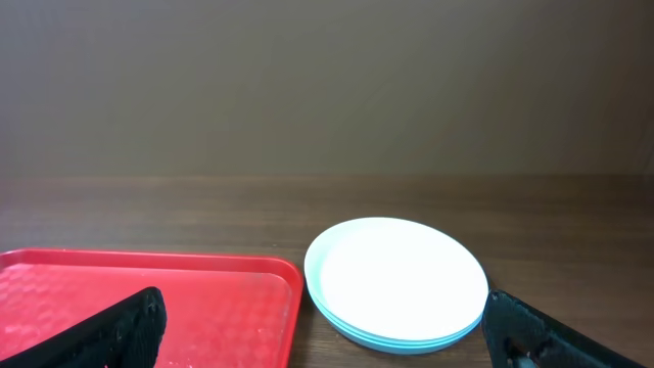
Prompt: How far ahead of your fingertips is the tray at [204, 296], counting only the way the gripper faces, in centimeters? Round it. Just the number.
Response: 20

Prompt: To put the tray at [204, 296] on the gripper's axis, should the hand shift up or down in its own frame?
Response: down

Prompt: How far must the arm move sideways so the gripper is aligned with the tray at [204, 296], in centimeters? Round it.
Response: left 13

